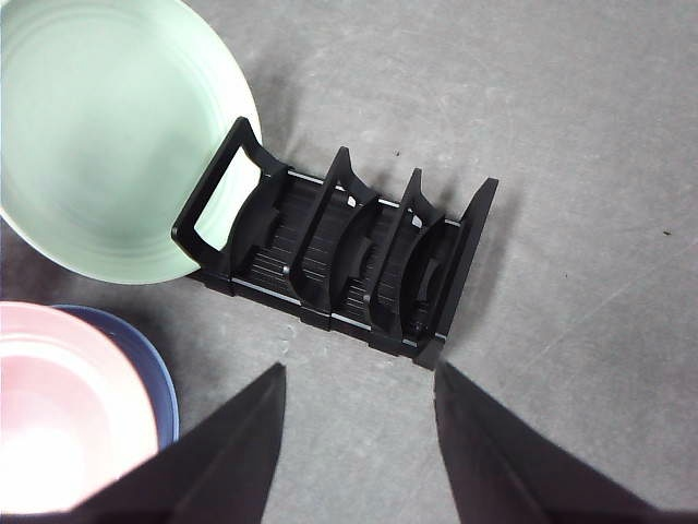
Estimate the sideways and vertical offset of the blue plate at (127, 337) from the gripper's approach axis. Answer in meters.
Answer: Left 0.162 meters, down 0.103 meters
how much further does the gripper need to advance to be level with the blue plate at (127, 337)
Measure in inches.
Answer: 7.8 inches
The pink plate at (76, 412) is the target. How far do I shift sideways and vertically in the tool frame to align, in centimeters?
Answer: Left 19.3 centimeters, down 14.7 centimeters
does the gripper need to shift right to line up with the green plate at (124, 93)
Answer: No
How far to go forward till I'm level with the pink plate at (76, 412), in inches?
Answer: 6.9 inches
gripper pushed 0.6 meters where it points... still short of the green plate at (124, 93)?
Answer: No
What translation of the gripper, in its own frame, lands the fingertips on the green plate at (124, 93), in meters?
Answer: Left 0.162 meters, up 0.056 meters, forward 0.258 meters
